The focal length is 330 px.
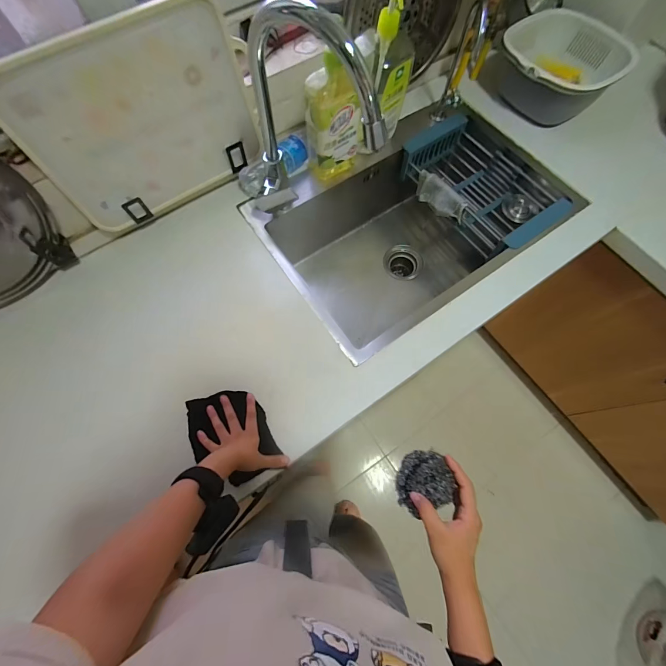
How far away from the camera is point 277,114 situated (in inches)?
27.19

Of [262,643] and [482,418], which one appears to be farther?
[482,418]

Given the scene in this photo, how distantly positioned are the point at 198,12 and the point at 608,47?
0.85 meters

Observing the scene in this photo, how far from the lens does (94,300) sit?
2.320 ft

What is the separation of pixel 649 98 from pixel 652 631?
144.3cm

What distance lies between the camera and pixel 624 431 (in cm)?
100.7

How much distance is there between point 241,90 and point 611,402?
1.25 meters

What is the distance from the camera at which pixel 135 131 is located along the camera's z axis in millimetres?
559

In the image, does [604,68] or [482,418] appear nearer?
[604,68]

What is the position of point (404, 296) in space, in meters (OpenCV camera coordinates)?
(0.196, -0.099, 0.898)

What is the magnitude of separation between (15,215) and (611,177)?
1.35m

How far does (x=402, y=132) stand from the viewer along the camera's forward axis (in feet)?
2.66

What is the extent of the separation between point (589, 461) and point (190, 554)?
1343 millimetres

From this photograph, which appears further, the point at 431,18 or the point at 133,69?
the point at 431,18

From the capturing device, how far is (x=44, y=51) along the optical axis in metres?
0.43

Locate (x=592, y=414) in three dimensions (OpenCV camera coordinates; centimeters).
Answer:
(84.8, 26.7, 107.3)

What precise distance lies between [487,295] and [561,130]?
51.8 centimetres

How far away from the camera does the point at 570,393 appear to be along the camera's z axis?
110.2 centimetres

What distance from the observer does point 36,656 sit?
0.17m

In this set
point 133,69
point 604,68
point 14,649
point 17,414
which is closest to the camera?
point 14,649

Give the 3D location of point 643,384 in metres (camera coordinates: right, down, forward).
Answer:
(0.808, 0.134, 0.856)

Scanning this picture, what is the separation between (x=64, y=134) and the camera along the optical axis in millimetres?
506

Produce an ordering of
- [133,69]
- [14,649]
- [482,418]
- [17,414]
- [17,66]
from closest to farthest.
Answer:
1. [14,649]
2. [17,66]
3. [133,69]
4. [17,414]
5. [482,418]
